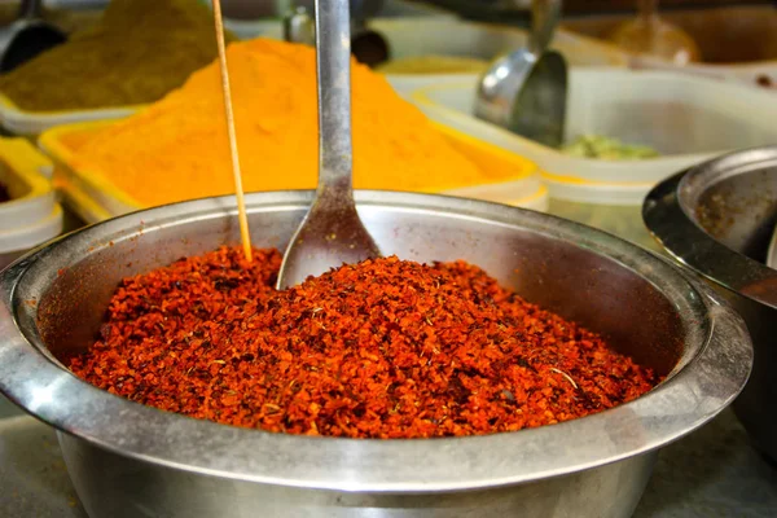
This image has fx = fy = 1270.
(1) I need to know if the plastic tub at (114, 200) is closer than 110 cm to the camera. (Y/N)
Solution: Y
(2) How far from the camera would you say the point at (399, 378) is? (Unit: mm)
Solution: Somewhere near 618 mm.
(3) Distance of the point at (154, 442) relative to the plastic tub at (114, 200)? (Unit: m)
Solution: 0.358 m or so.
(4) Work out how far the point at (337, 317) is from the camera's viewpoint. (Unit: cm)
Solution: 64.0 cm, roughly.
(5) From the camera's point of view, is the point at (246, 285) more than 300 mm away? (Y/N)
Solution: Y
